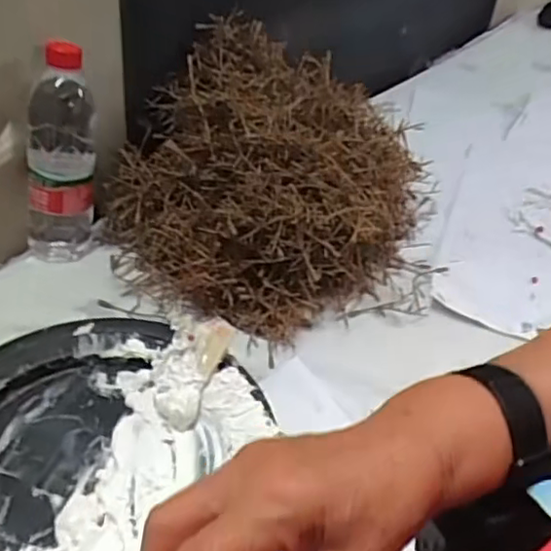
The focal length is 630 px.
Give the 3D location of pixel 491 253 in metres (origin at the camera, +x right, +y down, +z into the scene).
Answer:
(0.261, -0.027, 0.755)

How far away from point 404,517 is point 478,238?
0.570 meters

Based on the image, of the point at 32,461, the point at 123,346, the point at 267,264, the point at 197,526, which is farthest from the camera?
the point at 267,264

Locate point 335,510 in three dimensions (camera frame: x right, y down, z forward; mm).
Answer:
(24, 93, 246)

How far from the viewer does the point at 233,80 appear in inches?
27.12

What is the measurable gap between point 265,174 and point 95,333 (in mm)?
224

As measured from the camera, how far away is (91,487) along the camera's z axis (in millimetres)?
457

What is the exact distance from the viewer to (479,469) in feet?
0.919

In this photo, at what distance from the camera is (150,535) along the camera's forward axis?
0.850ft

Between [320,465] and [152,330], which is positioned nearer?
[320,465]

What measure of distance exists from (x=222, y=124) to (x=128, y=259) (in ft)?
0.568

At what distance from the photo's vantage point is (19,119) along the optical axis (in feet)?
1.922

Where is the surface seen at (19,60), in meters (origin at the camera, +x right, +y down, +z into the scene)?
(-0.223, -0.187, 0.547)

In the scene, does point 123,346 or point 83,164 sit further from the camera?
point 83,164

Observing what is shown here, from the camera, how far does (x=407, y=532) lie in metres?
0.258

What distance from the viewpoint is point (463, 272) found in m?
0.719

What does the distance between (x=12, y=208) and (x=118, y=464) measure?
326 mm

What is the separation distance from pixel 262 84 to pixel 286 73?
0.049 m

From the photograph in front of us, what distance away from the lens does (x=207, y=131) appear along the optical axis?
653 millimetres

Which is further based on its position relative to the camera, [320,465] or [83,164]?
[83,164]

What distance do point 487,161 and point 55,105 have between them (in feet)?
2.112

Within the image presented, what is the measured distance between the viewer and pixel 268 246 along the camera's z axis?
24.01 inches

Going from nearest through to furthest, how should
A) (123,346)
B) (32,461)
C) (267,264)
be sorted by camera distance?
(32,461)
(123,346)
(267,264)
